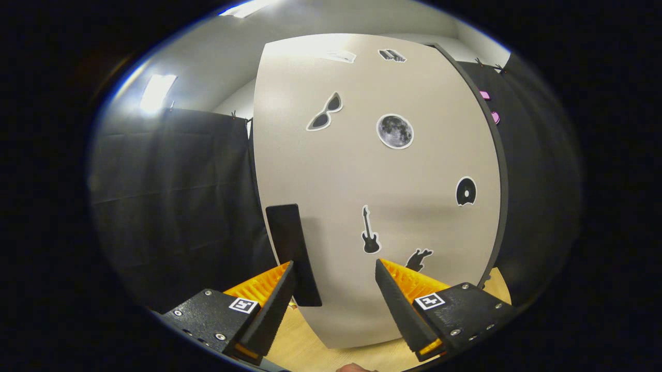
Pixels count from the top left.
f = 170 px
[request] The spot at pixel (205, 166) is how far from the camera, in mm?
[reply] approximately 716 millimeters
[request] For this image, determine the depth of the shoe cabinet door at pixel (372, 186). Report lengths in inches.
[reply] approximately 6.9 inches
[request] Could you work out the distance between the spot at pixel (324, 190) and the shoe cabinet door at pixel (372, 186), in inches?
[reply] approximately 2.0 inches
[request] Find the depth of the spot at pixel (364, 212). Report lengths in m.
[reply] approximately 0.179 meters
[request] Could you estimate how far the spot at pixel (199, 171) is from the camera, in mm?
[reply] approximately 682 millimeters
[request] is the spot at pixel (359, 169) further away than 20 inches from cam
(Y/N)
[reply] N
